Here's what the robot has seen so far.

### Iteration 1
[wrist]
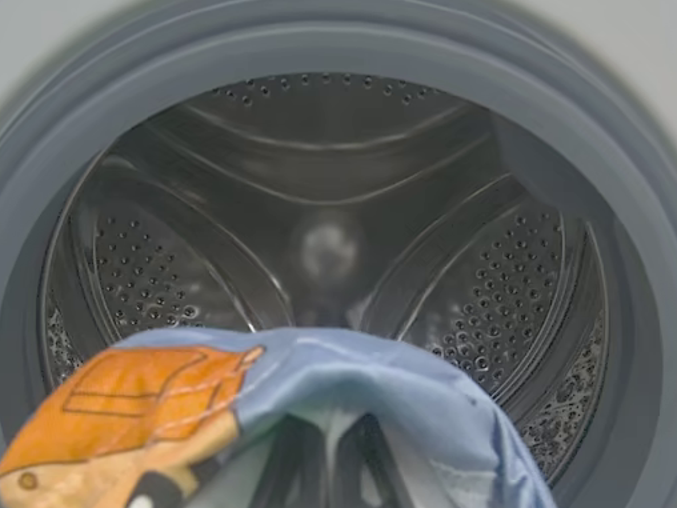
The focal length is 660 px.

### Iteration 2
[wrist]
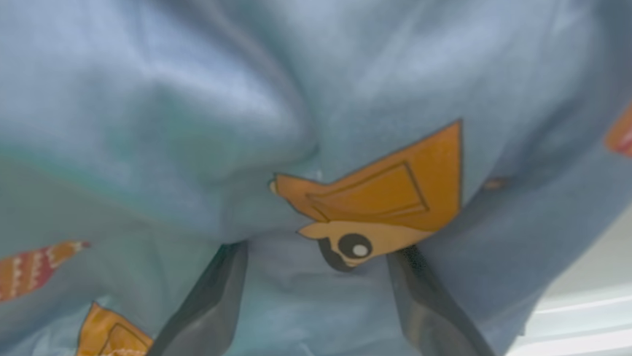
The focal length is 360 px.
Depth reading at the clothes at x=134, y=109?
2.5 inches.
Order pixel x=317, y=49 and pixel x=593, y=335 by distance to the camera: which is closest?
Pixel x=317, y=49.
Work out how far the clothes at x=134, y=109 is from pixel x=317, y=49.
1.4 inches.
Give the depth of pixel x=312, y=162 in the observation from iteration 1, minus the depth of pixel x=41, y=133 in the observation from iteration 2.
17.7 inches.
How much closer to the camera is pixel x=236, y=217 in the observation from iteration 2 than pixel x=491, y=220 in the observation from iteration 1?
17.7 inches.
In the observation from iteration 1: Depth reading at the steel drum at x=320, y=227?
21.1 inches.
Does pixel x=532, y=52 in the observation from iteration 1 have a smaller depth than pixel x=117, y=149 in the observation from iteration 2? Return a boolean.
False
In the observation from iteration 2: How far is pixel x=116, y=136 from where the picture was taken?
2.6 inches.
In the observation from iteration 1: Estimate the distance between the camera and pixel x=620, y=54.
8.9 inches.
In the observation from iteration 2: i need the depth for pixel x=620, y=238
3.8 inches.
